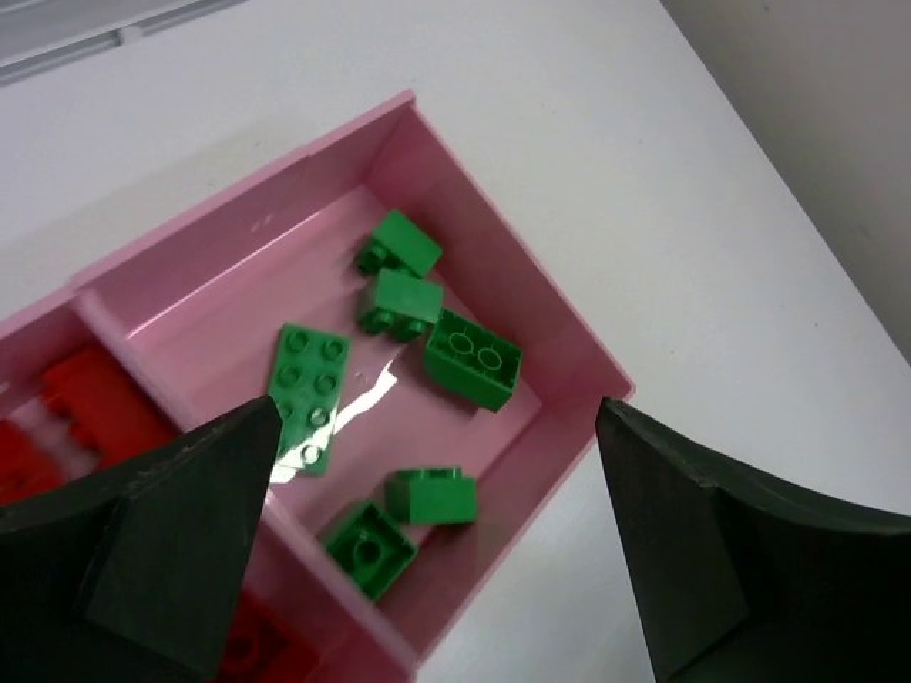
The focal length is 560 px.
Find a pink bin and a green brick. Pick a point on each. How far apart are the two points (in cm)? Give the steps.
Pink bin: pixel (191, 302), depth ≈ 24.3 cm
Green brick: pixel (422, 497), depth ≈ 23.8 cm
Gap across the image ≈ 13.2 cm
Depth gap = 24.3 - 23.8 = 0.5 cm
Distance = sqrt(gap across the image^2 + depth gap^2) = sqrt(13.2^2 + 0.5^2) = 13.2 cm
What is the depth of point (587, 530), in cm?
31.2
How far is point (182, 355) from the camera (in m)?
0.24
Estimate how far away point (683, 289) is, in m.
0.39
